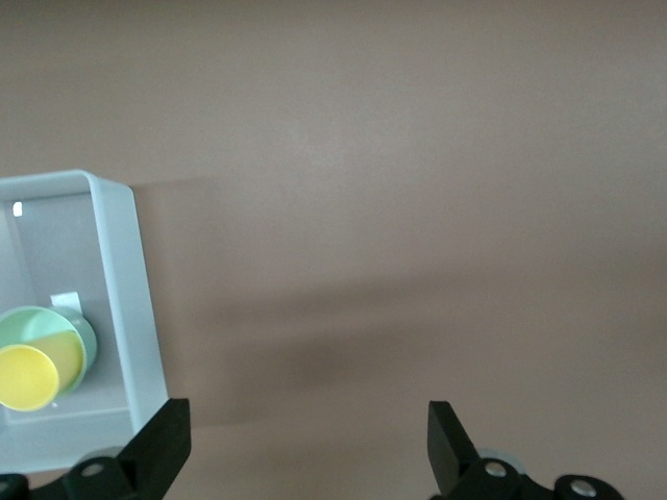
When the bowl seen at 42,323 and the bin seen at 125,281 are compared by distance to the camera, the closer is the bin.
When point 282,472 and the cup seen at 30,374 are compared by distance to the camera, the closer is the cup seen at 30,374.
When point 386,18 and point 328,475 are compared by distance to the camera, the closer is point 386,18.
The distance separating the bowl seen at 42,323 and the cup seen at 30,374 is roughly 9.1 cm.
